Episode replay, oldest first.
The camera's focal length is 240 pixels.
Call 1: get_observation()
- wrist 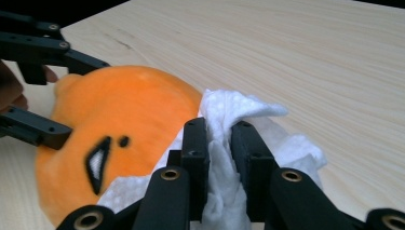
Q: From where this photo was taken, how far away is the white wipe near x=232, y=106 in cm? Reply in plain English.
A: Along the camera's viewing axis, the white wipe near x=232, y=106 is 10.6 cm out.
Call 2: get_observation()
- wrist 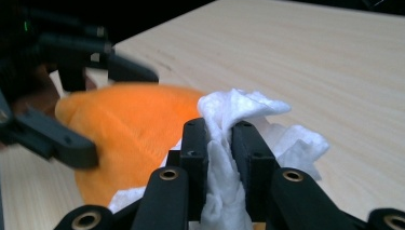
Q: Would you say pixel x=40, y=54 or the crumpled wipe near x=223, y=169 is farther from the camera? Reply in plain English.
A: Of pixel x=40, y=54 and the crumpled wipe near x=223, y=169, the one farther from the camera is pixel x=40, y=54.
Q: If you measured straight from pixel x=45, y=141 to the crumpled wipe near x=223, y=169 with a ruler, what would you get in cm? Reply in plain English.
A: The segment joining pixel x=45, y=141 and the crumpled wipe near x=223, y=169 has a length of 9.1 cm.
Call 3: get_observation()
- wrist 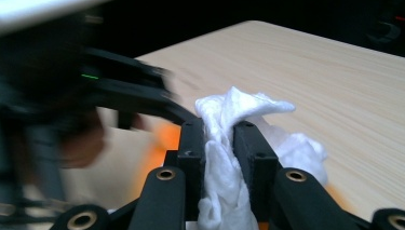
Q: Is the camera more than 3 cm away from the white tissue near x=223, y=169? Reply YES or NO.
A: YES.
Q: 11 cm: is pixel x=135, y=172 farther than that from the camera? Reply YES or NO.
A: YES.
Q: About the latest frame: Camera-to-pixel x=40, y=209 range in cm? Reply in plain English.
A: Pixel x=40, y=209 has a depth from the camera of 10.3 cm.
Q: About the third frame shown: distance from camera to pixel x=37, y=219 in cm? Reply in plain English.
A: The range from the camera to pixel x=37, y=219 is 10.2 cm.
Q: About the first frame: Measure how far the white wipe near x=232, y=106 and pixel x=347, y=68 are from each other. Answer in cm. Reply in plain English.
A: Going straight from the white wipe near x=232, y=106 to pixel x=347, y=68 covers 24.3 cm.
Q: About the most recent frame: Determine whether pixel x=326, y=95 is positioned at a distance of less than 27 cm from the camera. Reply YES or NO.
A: NO.
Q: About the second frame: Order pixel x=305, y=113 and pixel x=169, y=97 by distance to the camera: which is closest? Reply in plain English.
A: In the depth comparison of pixel x=305, y=113 and pixel x=169, y=97, the closer one is pixel x=169, y=97.
